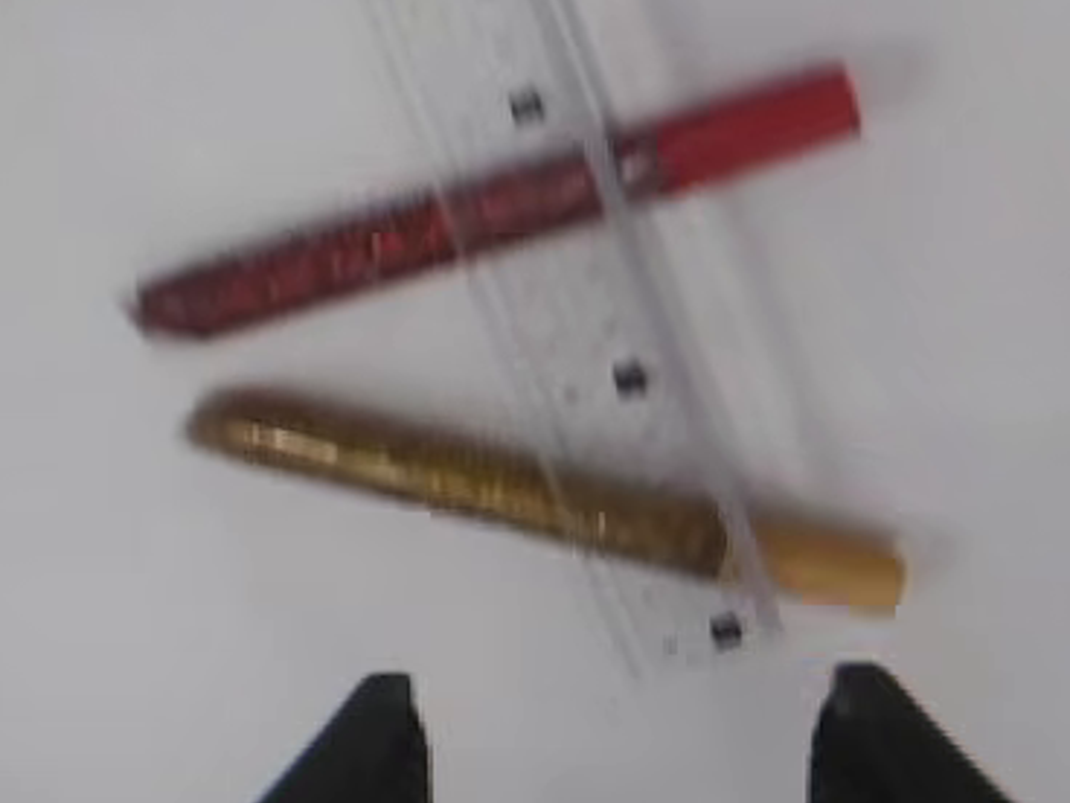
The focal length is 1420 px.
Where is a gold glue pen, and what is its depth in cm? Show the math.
Pixel: (533, 493)
Opposite edges: (192, 413), (906, 580)
Apparent size = √((906 - 192)² + (580 - 413)²) = 733 px
True size ≈ 13.0 cm
Distance = focal length × true size / apparent size = 1420 × 13.0 / 733 = 25.2 cm
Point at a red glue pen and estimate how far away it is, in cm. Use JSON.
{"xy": [504, 205], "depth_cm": 24.0}
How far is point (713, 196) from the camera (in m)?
0.249
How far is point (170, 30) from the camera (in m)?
0.246
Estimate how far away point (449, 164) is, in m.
0.243
